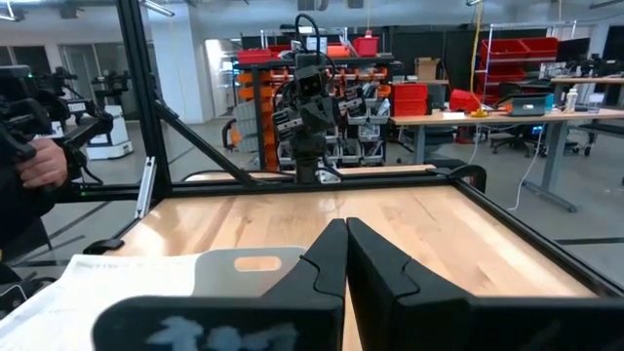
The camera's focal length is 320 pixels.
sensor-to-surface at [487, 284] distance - 0.41 m
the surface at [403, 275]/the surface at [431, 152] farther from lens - the surface at [431, 152]
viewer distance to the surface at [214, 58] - 4.93 m
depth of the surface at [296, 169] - 0.77 m
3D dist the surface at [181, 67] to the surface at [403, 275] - 5.40 m
